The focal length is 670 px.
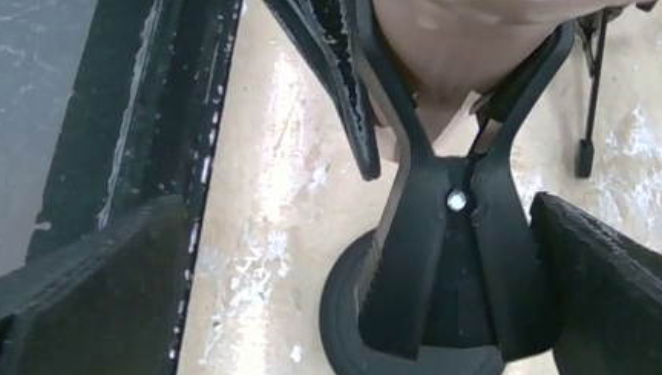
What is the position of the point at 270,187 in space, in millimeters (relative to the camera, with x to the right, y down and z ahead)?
(-38, -1, 433)

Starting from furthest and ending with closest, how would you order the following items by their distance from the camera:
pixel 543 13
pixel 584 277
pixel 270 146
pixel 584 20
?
pixel 270 146, pixel 584 20, pixel 584 277, pixel 543 13

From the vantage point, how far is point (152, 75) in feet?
1.536

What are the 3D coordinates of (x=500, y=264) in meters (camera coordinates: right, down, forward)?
(0.032, 0.014, 0.126)

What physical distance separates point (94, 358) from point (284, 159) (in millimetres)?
341

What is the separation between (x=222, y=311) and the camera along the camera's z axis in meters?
0.415

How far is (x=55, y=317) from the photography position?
0.278ft

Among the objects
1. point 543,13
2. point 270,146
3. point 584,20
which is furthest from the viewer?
point 270,146

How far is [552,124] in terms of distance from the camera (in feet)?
1.343

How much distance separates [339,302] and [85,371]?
30.6 centimetres

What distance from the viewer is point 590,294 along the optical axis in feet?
0.380

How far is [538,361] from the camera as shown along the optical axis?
37.3 centimetres

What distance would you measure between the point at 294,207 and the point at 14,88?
23.0 centimetres

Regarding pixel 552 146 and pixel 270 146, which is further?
pixel 270 146

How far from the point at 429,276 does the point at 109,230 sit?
0.059 meters

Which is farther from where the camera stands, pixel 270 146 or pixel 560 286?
pixel 270 146

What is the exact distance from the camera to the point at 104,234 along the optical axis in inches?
4.54

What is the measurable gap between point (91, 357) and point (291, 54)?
1.244 ft

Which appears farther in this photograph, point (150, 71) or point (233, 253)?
point (150, 71)

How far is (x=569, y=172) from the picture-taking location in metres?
0.399

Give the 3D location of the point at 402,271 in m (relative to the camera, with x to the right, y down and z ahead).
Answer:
(0.014, 0.016, 0.130)

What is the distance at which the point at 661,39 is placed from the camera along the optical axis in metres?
0.412

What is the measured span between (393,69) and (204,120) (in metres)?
0.338
